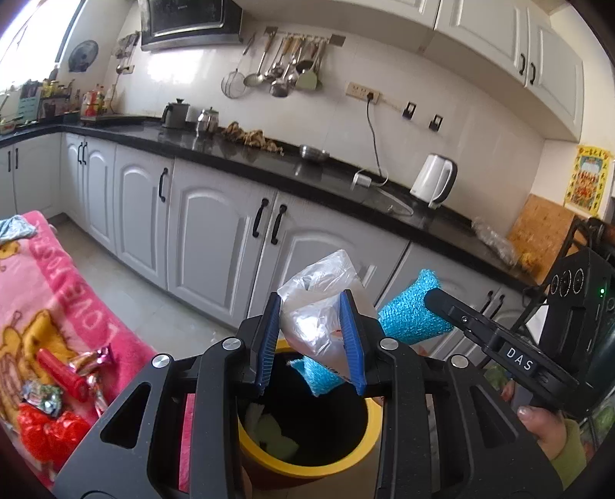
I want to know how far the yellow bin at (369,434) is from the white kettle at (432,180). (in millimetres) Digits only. 915
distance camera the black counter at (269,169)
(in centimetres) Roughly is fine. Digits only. 63
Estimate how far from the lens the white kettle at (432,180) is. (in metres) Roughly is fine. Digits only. 0.86
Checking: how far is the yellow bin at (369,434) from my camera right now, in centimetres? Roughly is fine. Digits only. 29
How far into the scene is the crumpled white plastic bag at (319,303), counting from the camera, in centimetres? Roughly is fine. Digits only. 11
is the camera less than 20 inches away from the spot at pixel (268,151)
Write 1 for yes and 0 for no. 0
